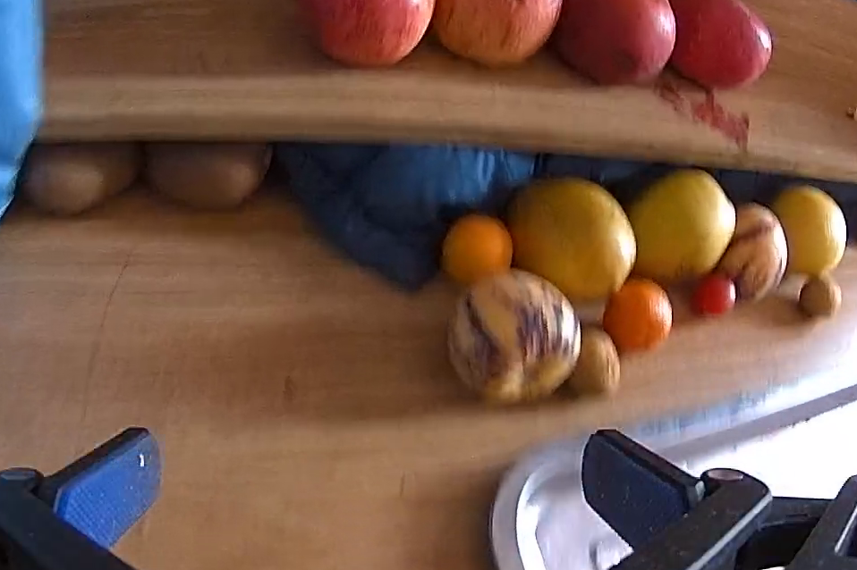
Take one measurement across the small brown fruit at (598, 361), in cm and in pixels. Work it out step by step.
Actual size ≈ 2.7 cm
Opposite edges: (589, 395), (607, 334)
Size in the image = √((607 − 589)² + (395 − 334)²) = 64 px
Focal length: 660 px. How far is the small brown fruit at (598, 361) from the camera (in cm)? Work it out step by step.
Depth = focal length × actual size / size in the image = 660 × 2.7 / 64 = 27.8 cm
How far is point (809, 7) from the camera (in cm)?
35.5
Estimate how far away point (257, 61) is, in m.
0.288
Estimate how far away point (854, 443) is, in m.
0.284
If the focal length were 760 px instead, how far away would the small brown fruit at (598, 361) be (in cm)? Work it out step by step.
Depth = focal length × actual size / size in the image = 760 × 2.7 / 64 = 32.1 cm
